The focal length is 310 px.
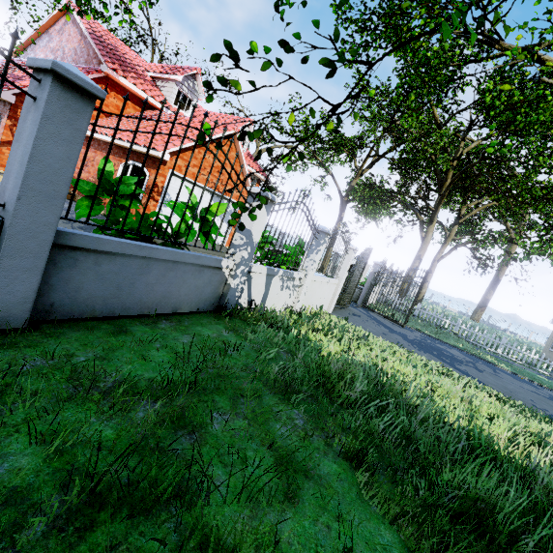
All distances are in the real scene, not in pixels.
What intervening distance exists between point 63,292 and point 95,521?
2.32m

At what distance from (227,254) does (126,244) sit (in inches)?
85.2

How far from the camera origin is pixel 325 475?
2383 mm

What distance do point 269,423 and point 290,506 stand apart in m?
0.66

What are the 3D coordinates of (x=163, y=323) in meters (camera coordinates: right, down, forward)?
(-1.51, 0.62, 4.15)

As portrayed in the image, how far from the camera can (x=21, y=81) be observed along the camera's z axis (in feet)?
40.8

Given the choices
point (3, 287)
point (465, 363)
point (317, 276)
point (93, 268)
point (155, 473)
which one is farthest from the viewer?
point (465, 363)

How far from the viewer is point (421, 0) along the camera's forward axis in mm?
7037

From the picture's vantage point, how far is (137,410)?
2.20 m

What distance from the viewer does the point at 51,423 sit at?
6.05 feet

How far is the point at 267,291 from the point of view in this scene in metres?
6.95

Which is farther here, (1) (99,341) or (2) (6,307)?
(1) (99,341)

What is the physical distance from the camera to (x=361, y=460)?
8.88ft

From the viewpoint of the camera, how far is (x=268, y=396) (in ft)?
11.0

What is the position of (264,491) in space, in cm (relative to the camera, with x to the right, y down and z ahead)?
(-8, 145, 213)

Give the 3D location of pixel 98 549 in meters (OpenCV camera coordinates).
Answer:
(-0.82, 1.25, 1.45)

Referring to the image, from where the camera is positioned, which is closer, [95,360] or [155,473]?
[155,473]

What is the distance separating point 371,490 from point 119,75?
18.4 m

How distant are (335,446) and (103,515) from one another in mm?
2000

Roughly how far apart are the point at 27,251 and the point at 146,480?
213cm

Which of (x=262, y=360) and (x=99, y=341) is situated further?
(x=262, y=360)

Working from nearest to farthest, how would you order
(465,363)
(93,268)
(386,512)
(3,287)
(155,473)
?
(155,473), (386,512), (3,287), (93,268), (465,363)

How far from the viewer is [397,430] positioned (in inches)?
126
